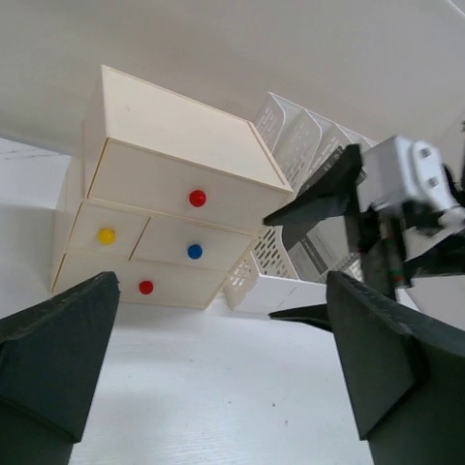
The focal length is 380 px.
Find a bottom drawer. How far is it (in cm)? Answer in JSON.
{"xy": [146, 283], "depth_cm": 50.6}
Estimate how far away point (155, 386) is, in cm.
45.8
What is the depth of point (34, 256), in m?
0.502
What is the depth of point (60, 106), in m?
0.655
